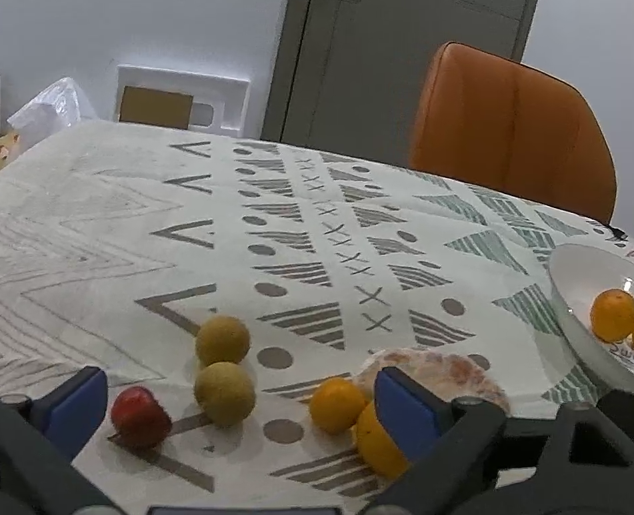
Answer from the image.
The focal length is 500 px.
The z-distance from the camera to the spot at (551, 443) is 8.0 cm.
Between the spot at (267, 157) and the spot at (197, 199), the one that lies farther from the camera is the spot at (267, 157).
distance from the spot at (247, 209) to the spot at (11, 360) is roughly 22.1 cm
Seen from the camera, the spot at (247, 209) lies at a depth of 37.7 cm.
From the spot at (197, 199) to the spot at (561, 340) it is 29.2 cm.
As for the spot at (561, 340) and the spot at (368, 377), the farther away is the spot at (561, 340).
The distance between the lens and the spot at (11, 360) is 19.1 cm.
